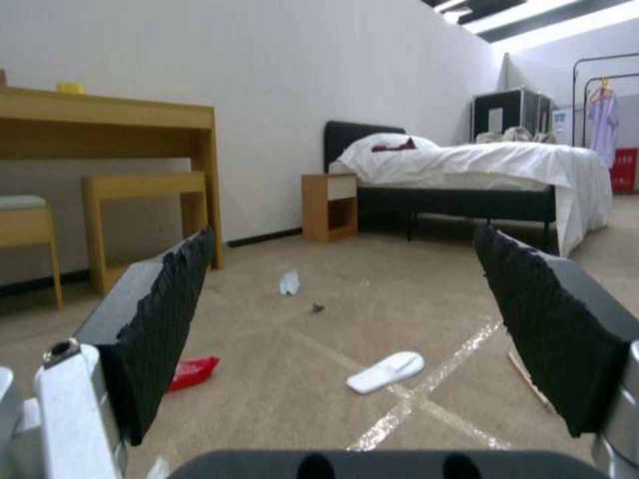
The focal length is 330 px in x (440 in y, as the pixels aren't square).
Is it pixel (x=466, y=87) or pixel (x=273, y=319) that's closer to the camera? Pixel (x=273, y=319).
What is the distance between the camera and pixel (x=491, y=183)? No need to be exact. 2.1 m.
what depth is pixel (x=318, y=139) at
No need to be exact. 3.2 m.
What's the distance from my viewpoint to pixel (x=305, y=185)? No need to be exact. 2.8 m.
